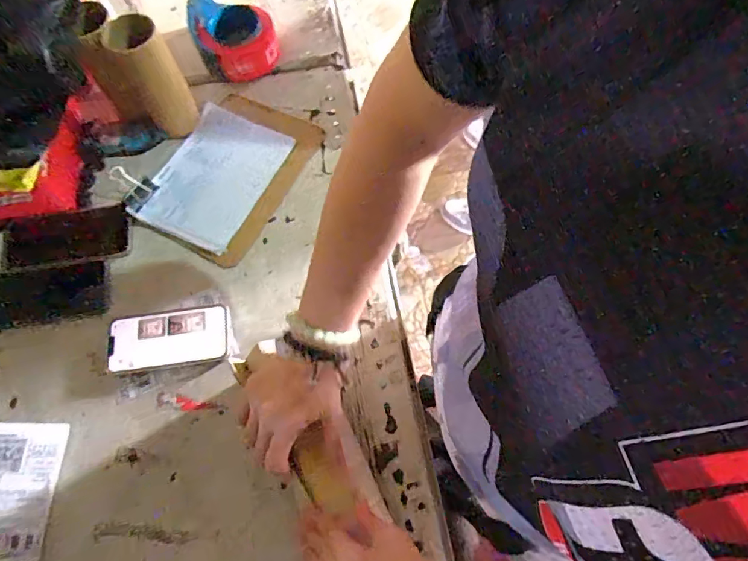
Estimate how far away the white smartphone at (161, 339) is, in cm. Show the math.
Edges: (107, 347), (230, 331)
Physical span across the line of sight ≈ 15.4 cm
Span in the image = √((230 − 107)² + (347 − 331)²) = 124 px
Focal length ≈ 470 px
Depth = focal length × physical span / span in the image = 470 × 15.4 / 124 = 58.4 cm
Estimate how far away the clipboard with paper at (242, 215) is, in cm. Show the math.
Edges: (269, 106), (175, 241)
Physical span across the line of sight ≈ 23.4 cm
Span in the image = √((269 − 175)² + (241 − 106)²) = 165 px
Depth = focal length × physical span / span in the image = 470 × 23.4 / 165 = 66.7 cm
